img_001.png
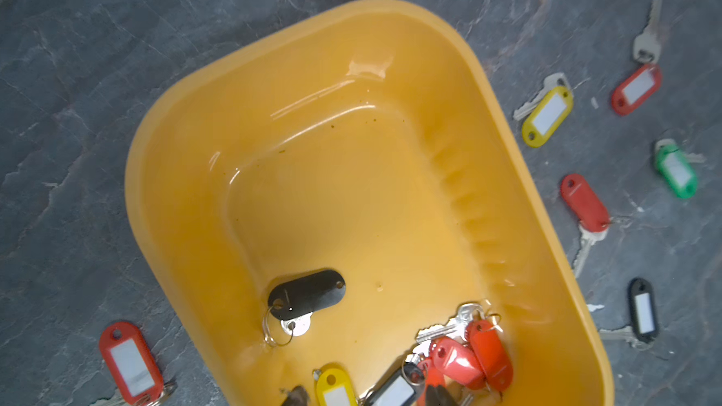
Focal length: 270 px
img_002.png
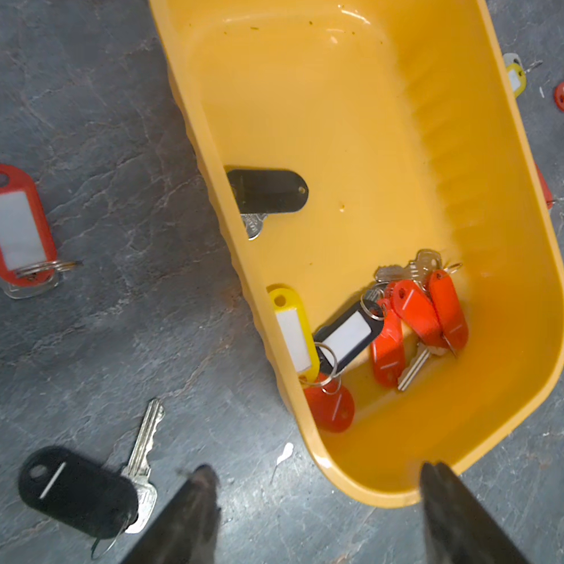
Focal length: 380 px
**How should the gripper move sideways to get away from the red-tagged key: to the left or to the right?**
left

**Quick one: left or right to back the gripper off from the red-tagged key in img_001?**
left

